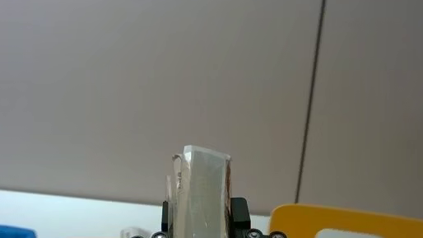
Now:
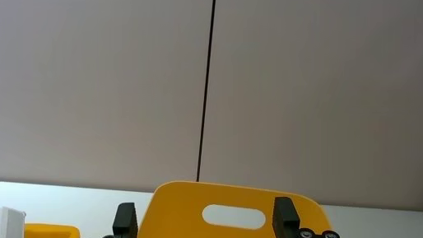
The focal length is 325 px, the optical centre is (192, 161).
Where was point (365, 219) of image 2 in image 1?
out of view
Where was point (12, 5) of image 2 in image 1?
[132, 42]
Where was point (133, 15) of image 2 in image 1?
[242, 43]
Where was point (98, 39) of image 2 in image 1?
[207, 67]
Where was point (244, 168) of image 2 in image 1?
[349, 190]
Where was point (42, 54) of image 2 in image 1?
[155, 84]
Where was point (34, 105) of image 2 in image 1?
[143, 131]
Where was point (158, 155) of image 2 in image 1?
[258, 177]
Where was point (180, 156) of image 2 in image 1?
[281, 178]
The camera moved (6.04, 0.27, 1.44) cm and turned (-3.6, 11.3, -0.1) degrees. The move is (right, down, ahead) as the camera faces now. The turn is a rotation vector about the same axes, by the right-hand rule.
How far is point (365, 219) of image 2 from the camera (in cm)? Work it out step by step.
Match in image 1: out of view, so can't triangulate
Depth by eye ≈ 55.0 cm
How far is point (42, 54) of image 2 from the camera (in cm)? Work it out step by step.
Match in image 1: (155, 84)
Lens distortion: small
Corrected for the turn = (155, 84) rotated by (3.6, -11.3, 0.1) degrees = (87, 58)
Shift in x = 87 − 42 = 45 px
Pixels from centre = 87 − 192 = -105 px
Depth = (focal length × move right − pixels from centre × move ahead) ÷ shift = (325 × 6.04 − (-105) × 1.44) ÷ 45 = (1963 − (-151.2)) ÷ 45 = 2114.2 ÷ 45 = 47.0 cm
